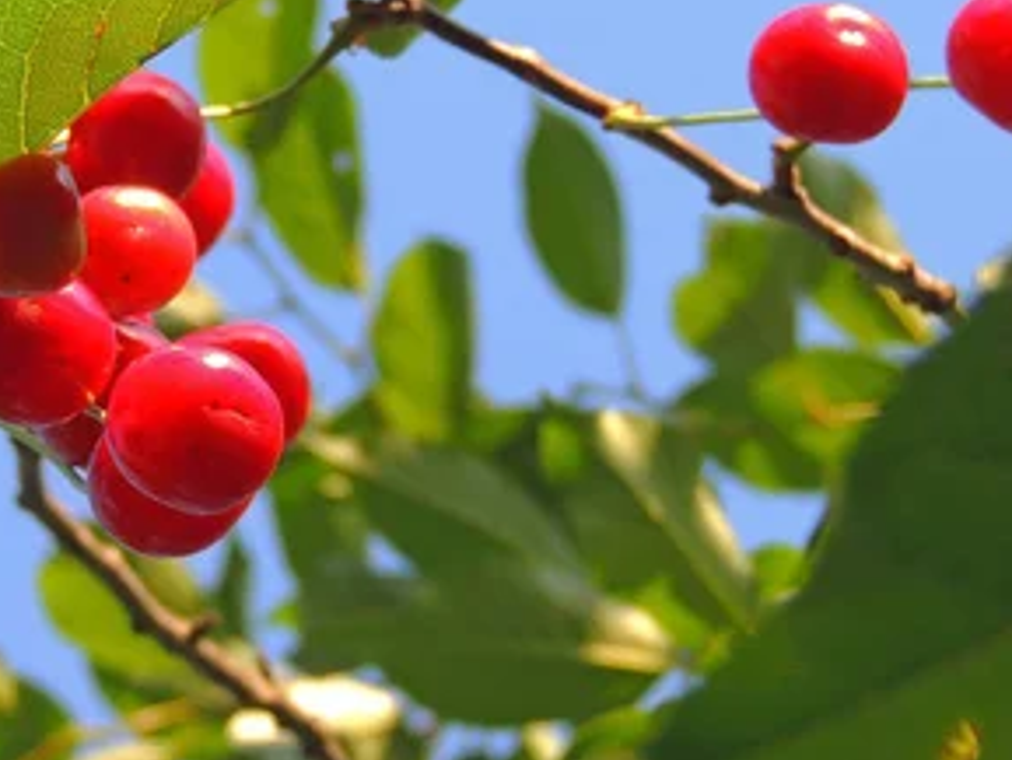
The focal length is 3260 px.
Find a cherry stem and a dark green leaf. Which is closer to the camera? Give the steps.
Cherry stem: at (716, 117), depth: about 28.6 cm
Dark green leaf: at (99, 33), depth: about 20.2 cm
Compare the depths: 20.2 < 28.6
Answer: dark green leaf
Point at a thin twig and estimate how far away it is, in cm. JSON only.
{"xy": [709, 166], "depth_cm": 28.8}
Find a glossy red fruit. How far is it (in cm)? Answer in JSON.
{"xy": [26, 351], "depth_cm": 22.7}
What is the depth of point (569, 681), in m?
0.353
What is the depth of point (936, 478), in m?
0.145
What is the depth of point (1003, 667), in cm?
14.9
